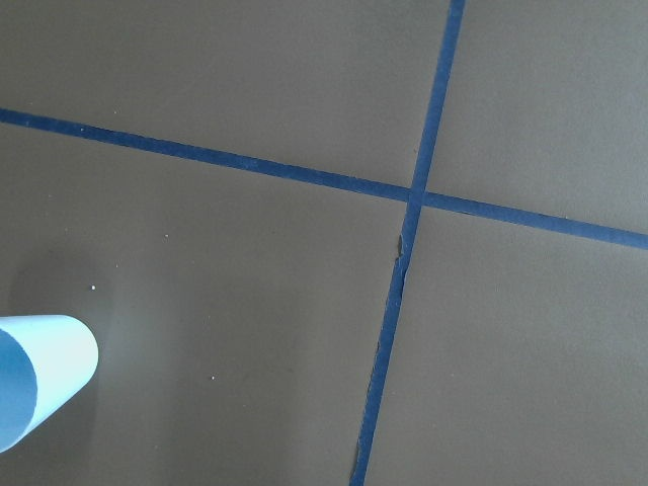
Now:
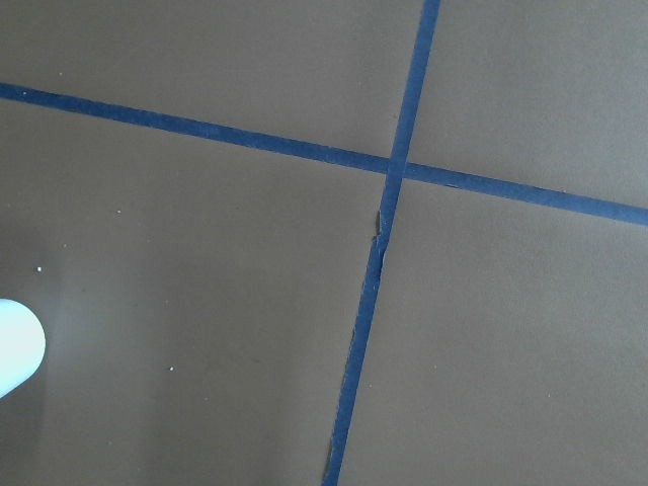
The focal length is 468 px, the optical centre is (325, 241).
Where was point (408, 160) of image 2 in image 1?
[427, 190]
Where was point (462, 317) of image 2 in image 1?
[476, 330]
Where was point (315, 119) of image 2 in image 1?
[343, 154]
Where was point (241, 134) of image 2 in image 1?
[277, 166]
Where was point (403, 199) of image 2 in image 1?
[422, 225]
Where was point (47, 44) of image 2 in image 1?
[102, 85]
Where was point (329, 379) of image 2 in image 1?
[356, 387]
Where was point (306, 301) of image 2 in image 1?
[335, 316]
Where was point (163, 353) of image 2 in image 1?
[205, 364]
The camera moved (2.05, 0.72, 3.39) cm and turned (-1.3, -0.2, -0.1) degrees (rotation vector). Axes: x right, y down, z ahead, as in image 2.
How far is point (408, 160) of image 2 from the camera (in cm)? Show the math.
In image 1: (427, 190)
Lens distortion: small
Corrected for the turn = (427, 190) rotated by (1.3, 0.2, 0.1) degrees = (429, 179)
Shift in x = 429 - 408 = 21 px
Pixels from centre = 429 - 325 = 104 px
Depth = (focal length * move right - pixels from centre * move ahead) / shift = (468 * 2.05 - 104 * 3.39) / 21 = (959.4 - 352.56) / 21 = 606.84 / 21 = 28.9 cm
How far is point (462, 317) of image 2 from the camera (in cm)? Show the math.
In image 1: (476, 330)
Lens distortion: small
Corrected for the turn = (476, 330) rotated by (1.3, 0.2, 0.1) degrees = (477, 319)
Shift in x = 477 - 462 = 15 px
Pixels from centre = 477 - 325 = 152 px
Depth = (focal length * move right - pixels from centre * move ahead) / shift = (468 * 2.05 - 152 * 3.39) / 15 = (959.4 - 515.28) / 15 = 444.12 / 15 = 29.6 cm
